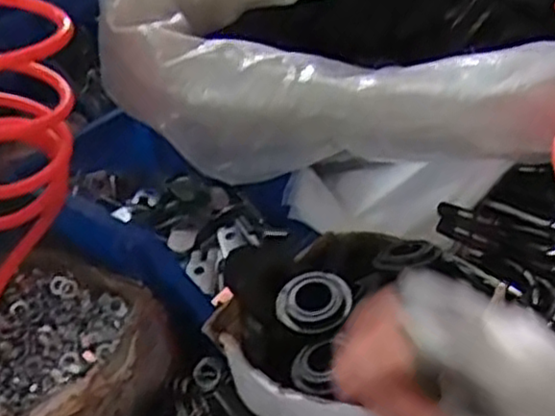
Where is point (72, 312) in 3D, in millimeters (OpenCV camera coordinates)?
(-149, 77, 531)

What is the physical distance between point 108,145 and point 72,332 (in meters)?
0.236

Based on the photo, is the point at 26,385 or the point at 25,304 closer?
the point at 26,385

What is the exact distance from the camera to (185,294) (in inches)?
19.42

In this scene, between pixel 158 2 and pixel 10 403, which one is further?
pixel 158 2

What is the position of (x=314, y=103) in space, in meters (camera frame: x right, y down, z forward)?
(0.025, -0.068, 0.465)

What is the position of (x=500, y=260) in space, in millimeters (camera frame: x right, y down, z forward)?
(158, 37, 489)

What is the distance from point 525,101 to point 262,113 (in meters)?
0.179

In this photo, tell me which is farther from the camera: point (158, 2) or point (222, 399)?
point (158, 2)

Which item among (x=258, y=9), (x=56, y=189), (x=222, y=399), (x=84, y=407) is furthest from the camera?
(x=258, y=9)

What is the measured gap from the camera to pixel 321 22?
2.098 feet

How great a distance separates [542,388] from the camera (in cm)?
26.0

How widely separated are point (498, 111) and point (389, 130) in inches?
3.12

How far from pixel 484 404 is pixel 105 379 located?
10.65 inches

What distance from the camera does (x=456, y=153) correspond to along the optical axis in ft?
1.567

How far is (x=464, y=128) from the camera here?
47.6cm

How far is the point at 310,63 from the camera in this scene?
0.479 m

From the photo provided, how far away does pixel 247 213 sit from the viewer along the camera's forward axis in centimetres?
60.9

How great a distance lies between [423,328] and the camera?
0.915 feet

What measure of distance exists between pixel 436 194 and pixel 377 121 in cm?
8.1

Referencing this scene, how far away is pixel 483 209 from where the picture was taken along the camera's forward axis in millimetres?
525

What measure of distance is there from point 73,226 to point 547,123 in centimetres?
34.6

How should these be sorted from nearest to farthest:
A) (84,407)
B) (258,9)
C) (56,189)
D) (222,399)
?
(84,407) → (222,399) → (56,189) → (258,9)
